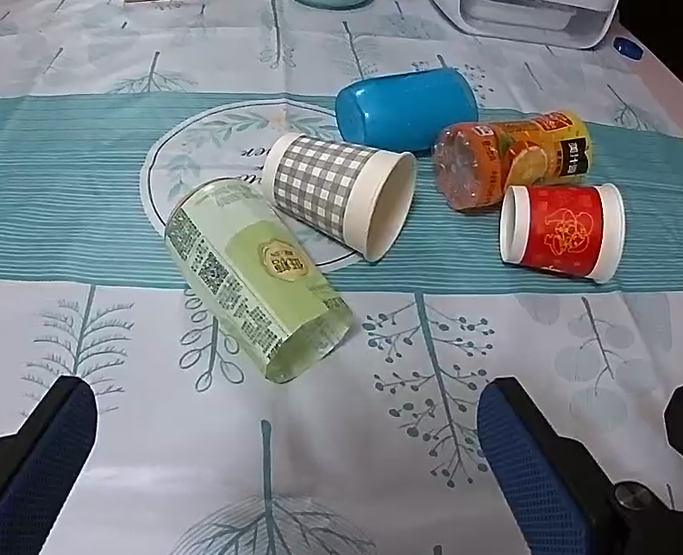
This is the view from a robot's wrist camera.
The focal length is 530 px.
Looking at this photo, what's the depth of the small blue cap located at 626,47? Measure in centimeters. 66.8cm or so.
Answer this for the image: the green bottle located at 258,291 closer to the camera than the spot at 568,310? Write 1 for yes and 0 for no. 1
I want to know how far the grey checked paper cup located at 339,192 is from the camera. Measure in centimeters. 31.6cm from the camera.
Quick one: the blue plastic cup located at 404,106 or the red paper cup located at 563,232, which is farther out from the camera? The blue plastic cup sits farther back.
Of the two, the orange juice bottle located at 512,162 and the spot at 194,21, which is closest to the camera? The orange juice bottle located at 512,162 is nearer.
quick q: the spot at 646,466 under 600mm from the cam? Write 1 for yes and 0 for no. 1
